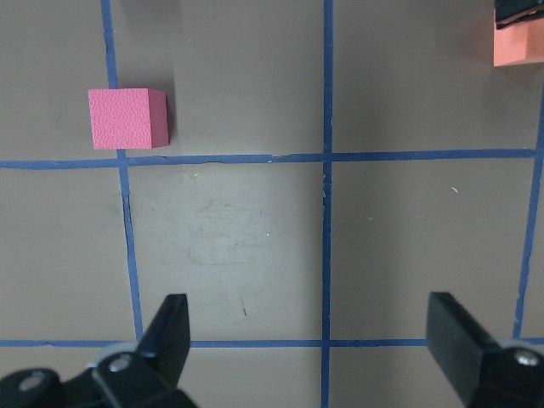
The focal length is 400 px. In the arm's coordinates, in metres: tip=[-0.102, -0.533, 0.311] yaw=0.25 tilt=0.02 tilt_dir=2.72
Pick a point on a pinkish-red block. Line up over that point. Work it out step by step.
Pinkish-red block: at (127, 117)
Spot straight below the gripper: (298, 184)
Error right in the image ≈ -0.166 m
Error up in the image ≈ 0.077 m
Image right, in the arm's axes = (cos(yaw), sin(yaw)) = (cos(0.25), sin(0.25)) = (0.969, 0.247)
Image up, in the arm's axes = (-sin(yaw), cos(yaw)) = (-0.247, 0.969)
Move = error right × image right + error up × image up = -0.166 × (0.969, 0.247) + 0.077 × (-0.247, 0.969) = (-0.180, 0.034) m
New position = tip + move = (-0.102, -0.533) + (-0.180, 0.034) = (-0.282, -0.499) m
Length of the move = √((-0.180)² + 0.034²) = 0.183 m
Lined up to begin with (within 0.02 m)? 0.183 ≥ 0.02, so no
